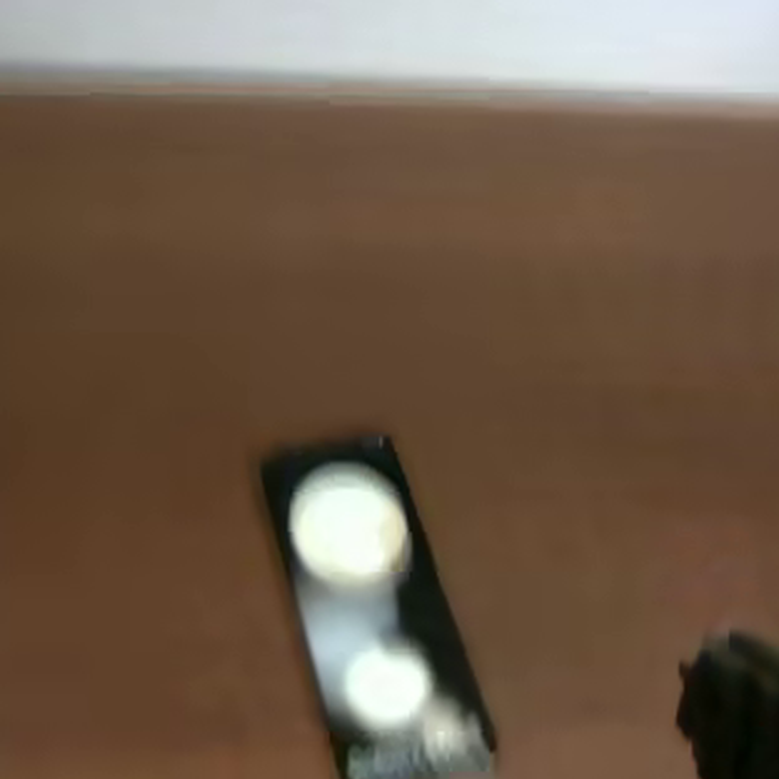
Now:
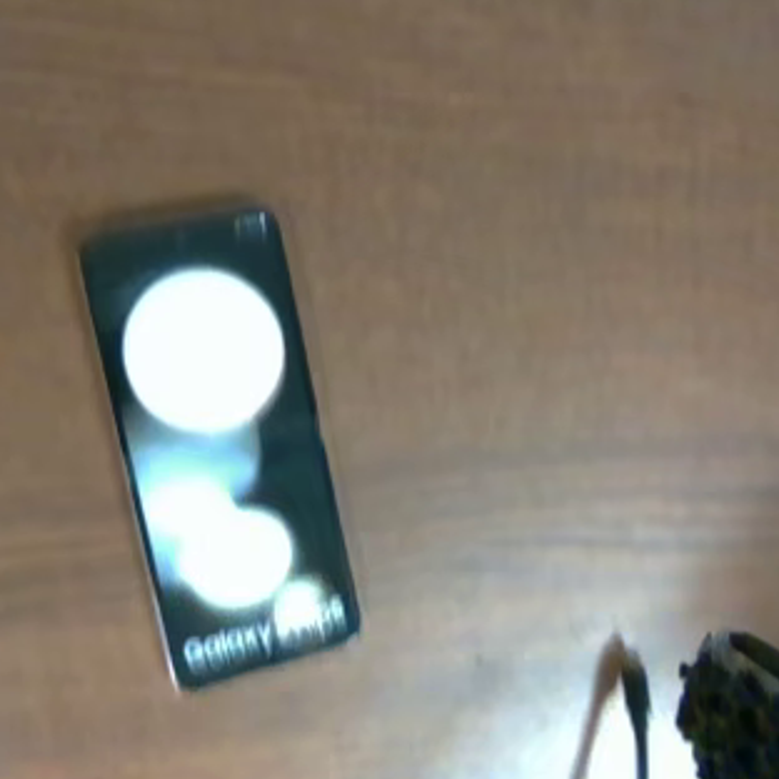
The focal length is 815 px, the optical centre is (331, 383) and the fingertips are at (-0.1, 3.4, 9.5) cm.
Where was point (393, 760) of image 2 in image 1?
out of view
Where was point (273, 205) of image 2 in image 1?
[388, 431]
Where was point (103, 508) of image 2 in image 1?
[280, 648]
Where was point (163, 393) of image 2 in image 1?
[322, 559]
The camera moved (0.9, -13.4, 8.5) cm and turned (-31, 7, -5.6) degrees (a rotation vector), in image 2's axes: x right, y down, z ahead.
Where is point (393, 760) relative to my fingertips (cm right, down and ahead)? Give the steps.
Match in image 1: out of view, so can't triangulate
Depth ≈ 31.1 cm
Right of the camera = (x - centre x) × depth / focal length = (393 - 331) × 31.1 / 815 = 2.4 cm
Down from the camera = (y - centre y) × depth / focal length = (760 - 383) × 31.1 / 815 = 14.4 cm
From the fingertips = (right, down, depth) - fingertips = (2.4, 14.4, 31.1) - (-0.1, 3.4, 9.5) = (2.5, 11.0, 21.6) cm
Between the fingers? no
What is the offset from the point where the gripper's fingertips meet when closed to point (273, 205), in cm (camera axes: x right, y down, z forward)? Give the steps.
Match in image 1: (388, 431)
Lens distortion: small
With the camera's turn undone = (388, 431) rotated by (31, -7, 5.6) degrees = (305, -42)
Parallax in y = -42 - 205 = -247 px
Pixels from centre = -42 - 383 = -425 px
Depth = (focal length × move down - pixels from centre × move ahead) / parallax = (815 × (-13.4) - (-425) × 8.5) / (-247) = (-10921 - (-3612.5)) / (-247) = -7308.5 / (-247) = 29.6 cm
Right of the camera = (x - centre x) × depth / focal length = (273 - 331) × 29.6 / 815 = -2.1 cm
Down from the camera = (y - centre y) × depth / focal length = (205 - 383) × 29.6 / 815 = -6.5 cm
From the fingertips = (right, down, depth) - fingertips = (-2.1, -6.5, 29.6) - (-0.1, 3.4, 9.5) = (-2.0, -9.9, 20.1) cm
Between the fingers? no
